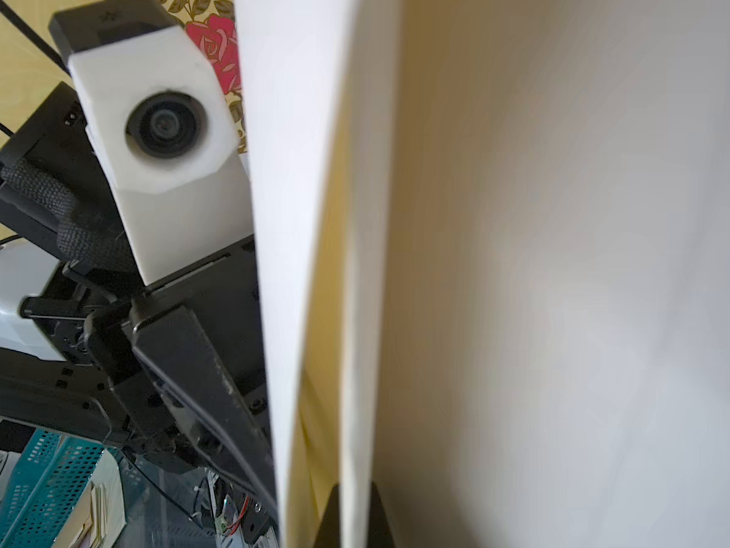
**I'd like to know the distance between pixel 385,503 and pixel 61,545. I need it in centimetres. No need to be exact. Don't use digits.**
Ninety centimetres.

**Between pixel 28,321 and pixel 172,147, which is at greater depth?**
Pixel 28,321.

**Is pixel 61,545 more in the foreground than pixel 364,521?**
No.

